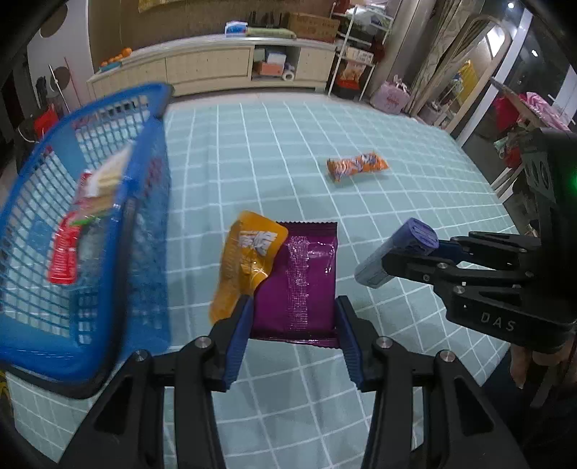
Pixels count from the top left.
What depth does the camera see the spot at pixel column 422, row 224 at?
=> 0.137 meters.
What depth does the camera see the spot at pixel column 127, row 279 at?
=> 0.078 meters.
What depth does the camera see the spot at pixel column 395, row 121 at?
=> 0.466 meters.
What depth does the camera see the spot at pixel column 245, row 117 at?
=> 0.357 meters.
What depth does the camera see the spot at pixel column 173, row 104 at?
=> 1.075 meters.
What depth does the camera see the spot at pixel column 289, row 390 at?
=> 0.170 meters.
